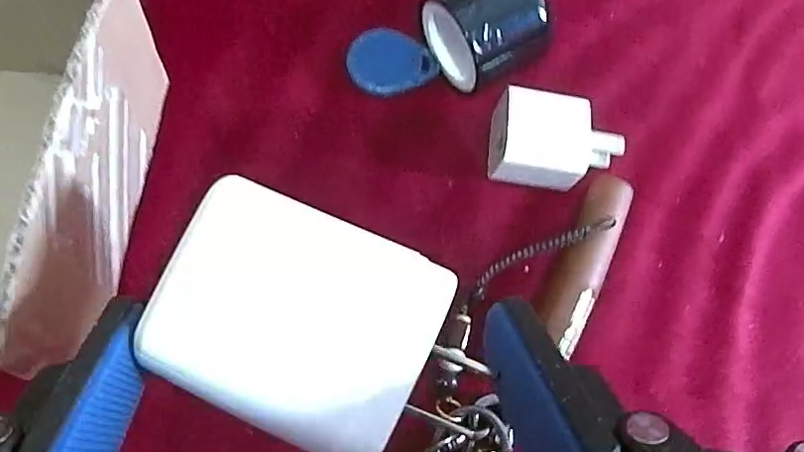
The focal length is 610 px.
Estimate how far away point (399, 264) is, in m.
0.11
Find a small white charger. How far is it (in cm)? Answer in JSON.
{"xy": [543, 142], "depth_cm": 18.7}
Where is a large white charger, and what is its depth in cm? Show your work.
Location: (290, 316)
Edges: (171, 257), (417, 379)
Span in pixels = √((417 - 171)² + (379 - 257)²) = 275 px
Physical span ≈ 5.0 cm
Distance = focal length × physical span / span in pixels = 610 × 5.0 / 275 = 11.1 cm
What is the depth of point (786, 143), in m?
0.21
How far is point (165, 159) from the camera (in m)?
0.21
